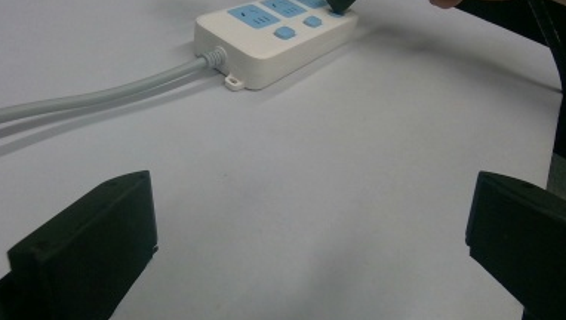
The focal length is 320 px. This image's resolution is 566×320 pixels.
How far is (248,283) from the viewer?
147 millimetres

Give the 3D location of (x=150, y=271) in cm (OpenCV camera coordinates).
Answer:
(-5.8, 4.9, 14.1)

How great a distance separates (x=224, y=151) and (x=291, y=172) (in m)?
0.043

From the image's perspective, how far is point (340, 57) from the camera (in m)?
0.311

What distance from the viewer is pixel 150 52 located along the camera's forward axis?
0.253m

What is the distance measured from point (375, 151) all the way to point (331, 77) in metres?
0.089

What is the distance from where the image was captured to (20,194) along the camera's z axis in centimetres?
15.2

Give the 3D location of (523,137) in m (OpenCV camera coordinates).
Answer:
(0.214, -0.020, 0.284)

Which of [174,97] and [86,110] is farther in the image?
[174,97]

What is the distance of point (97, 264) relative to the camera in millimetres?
64

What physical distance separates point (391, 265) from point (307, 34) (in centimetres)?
19.0

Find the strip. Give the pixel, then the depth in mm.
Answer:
[277, 34], 252 mm

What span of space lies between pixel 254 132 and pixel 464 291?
0.497ft

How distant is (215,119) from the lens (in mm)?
216

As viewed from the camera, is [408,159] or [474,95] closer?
[408,159]

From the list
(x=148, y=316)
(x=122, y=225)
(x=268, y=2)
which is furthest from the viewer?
(x=268, y=2)

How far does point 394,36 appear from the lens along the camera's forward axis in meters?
0.373

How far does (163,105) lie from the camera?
215 mm
